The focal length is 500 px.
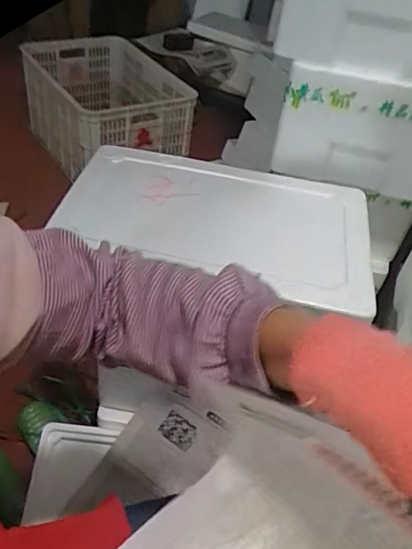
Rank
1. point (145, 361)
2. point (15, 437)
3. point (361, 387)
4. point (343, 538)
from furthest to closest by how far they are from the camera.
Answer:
point (15, 437), point (145, 361), point (343, 538), point (361, 387)

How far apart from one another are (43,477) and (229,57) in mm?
1377

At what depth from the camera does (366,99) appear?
0.739 metres

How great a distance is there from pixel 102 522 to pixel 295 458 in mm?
333

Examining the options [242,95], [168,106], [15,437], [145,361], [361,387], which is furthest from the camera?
[242,95]

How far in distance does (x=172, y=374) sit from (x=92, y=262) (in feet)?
0.311

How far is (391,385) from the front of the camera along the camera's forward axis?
0.703ft

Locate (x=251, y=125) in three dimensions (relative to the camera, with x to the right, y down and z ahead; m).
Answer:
(0.135, -0.438, 1.494)

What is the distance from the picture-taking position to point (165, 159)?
31.74 inches

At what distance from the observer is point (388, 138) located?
0.788m

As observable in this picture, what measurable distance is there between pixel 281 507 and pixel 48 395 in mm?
827

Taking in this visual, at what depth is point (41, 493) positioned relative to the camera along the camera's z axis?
0.849m

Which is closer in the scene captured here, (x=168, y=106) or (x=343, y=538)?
(x=343, y=538)

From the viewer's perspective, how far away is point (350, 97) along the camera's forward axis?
29.18 inches

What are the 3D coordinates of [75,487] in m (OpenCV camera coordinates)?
(-0.224, 0.364, 0.857)

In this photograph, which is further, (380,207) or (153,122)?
(153,122)

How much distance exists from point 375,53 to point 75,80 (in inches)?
48.99

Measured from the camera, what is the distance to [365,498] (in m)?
0.269

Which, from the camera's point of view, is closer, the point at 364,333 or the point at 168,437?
the point at 364,333

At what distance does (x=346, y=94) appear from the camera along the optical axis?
73.8 cm

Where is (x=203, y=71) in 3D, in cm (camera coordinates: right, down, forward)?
(-1.0, -70.0, 174.7)

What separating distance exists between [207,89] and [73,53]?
0.482 metres

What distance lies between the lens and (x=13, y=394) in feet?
3.361
